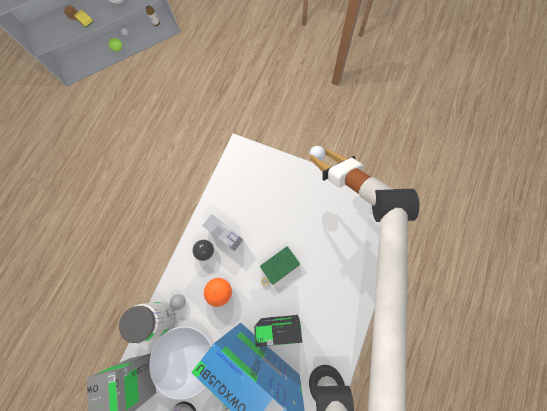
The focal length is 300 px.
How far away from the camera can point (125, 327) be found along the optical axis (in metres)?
0.65

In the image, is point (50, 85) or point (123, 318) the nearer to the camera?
point (123, 318)

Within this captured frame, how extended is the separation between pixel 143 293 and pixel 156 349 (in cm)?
94.4

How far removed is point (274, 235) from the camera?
0.82 meters

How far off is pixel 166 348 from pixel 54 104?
1919 millimetres

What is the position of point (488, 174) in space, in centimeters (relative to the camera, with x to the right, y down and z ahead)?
(120.3, -17.4, 165.7)

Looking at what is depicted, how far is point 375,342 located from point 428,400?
131.0cm

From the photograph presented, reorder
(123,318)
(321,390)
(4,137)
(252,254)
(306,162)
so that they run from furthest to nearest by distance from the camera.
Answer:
(4,137), (306,162), (252,254), (123,318), (321,390)

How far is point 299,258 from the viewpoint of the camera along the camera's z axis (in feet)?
2.64

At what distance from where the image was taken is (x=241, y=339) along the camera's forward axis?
63.0cm

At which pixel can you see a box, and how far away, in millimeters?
[121,385], 605 millimeters

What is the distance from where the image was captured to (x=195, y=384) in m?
0.72

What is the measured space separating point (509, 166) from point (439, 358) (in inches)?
43.97

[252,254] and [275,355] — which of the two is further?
[252,254]

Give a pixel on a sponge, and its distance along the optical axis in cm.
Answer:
[279, 265], 77.7 cm

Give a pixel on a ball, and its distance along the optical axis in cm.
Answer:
[178, 302], 75.3 cm

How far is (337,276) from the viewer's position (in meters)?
0.79

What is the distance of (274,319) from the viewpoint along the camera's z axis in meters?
0.71

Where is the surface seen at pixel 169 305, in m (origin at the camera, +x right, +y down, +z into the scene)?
(-0.270, 0.261, 0.773)

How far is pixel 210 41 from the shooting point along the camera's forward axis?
1984 mm
